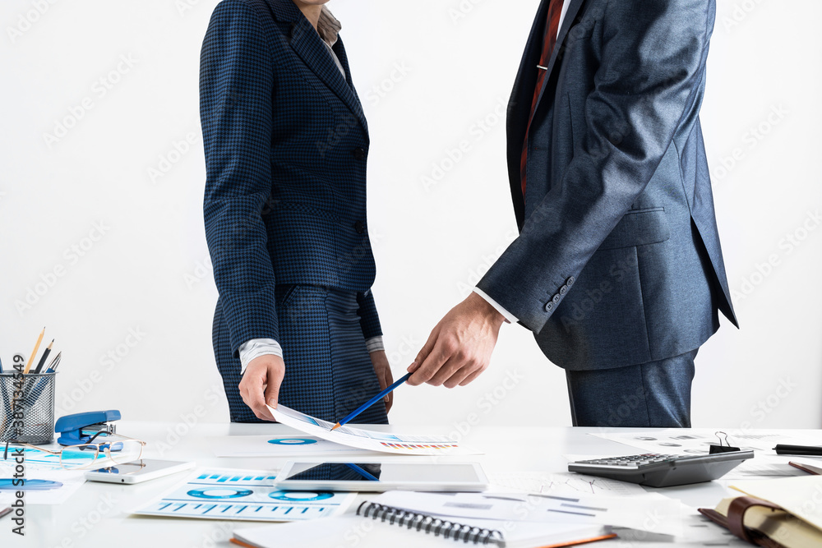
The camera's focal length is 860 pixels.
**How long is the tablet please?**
approx. 24 cm

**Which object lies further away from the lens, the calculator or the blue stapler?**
the blue stapler

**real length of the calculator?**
approx. 20 cm

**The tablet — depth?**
approx. 97 cm

